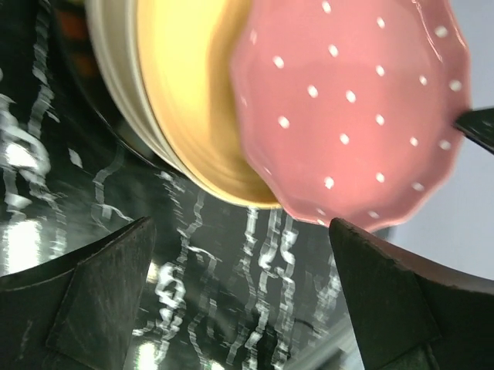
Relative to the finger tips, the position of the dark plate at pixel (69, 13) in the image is higher.
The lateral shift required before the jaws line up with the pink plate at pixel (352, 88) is 3 inches right.
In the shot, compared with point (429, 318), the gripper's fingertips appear higher.
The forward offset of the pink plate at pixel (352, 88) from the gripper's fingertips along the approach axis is 4 inches.
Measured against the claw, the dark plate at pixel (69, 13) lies left.
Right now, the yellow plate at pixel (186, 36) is 4 inches from the gripper tips.
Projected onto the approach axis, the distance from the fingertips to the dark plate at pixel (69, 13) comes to 3 inches.
